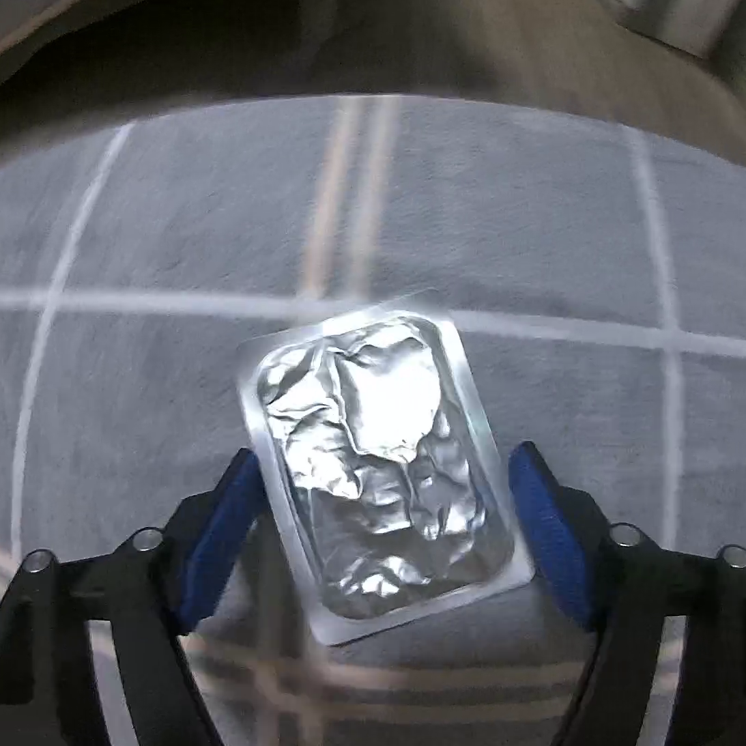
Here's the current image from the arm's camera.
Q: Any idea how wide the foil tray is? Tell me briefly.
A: The physical width of the foil tray comes out to 2.6 inches.
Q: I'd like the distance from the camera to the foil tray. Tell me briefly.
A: The range from the camera to the foil tray is 4.6 inches.
